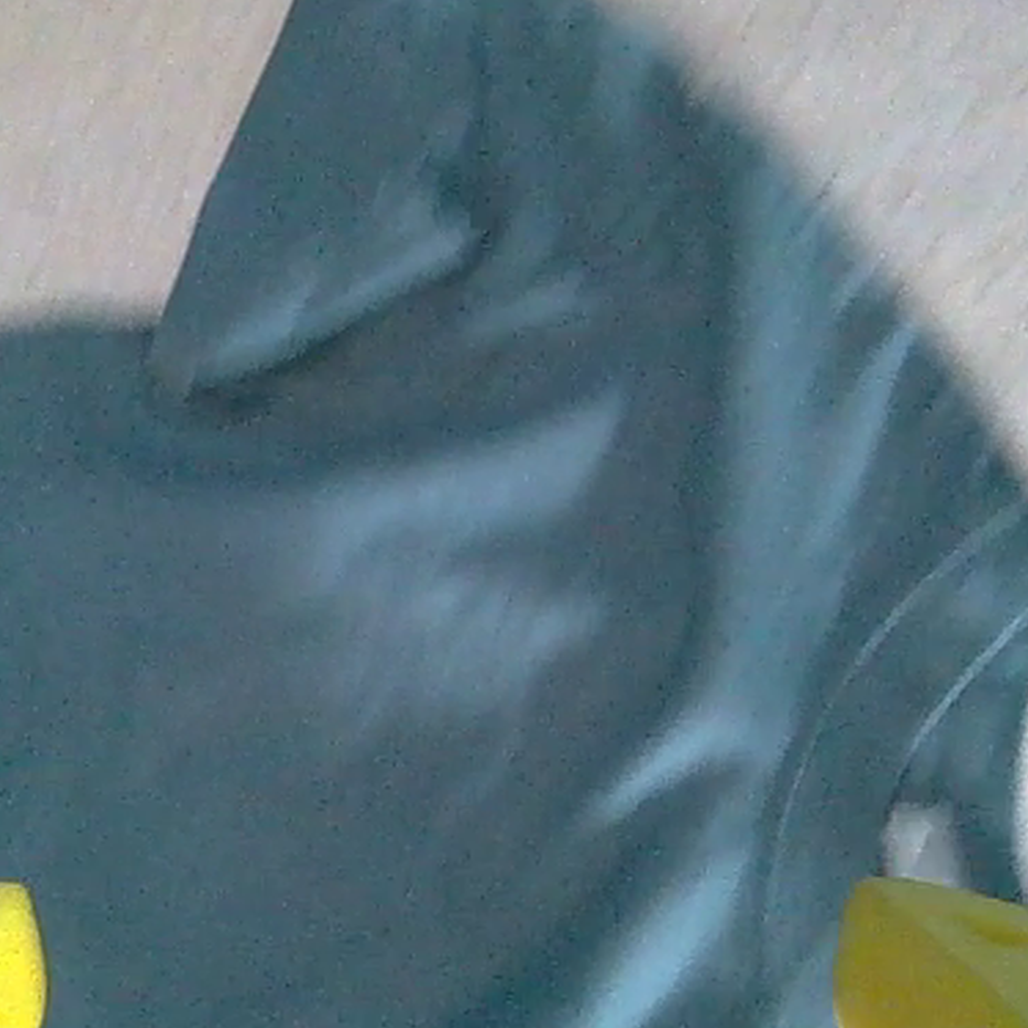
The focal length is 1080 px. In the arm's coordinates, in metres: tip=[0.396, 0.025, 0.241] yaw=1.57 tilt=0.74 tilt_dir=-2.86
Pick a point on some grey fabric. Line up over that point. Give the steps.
Grey fabric: pixel (443, 647)
Where the gripper would land: (636, 842)
Gap right in the picture ≈ -0.055 m
Gap up in the picture ≈ 0.059 m
Picture right, in the arm's axes = (cos(yaw), sin(yaw)) = (cos(1.57), sin(1.57)) = (0.001, 1.000)
Picture up, in the arm's axes = (-sin(yaw), cos(yaw)) = (-1.000, 0.001)
Move = gap right * picture right + gap up * picture up = -0.055 * (0.001, 1.000) + 0.059 * (-1.000, 0.001) = (-0.059, -0.055) m
Goal = tip + move = (0.396, 0.025) + (-0.059, -0.055) = (0.337, -0.030) m
Length of the move = sqrt((-0.059)^2 + (-0.055)^2) = 0.081 m
Already lined up (within 0.02 m)? 0.081 >= 0.02, so no
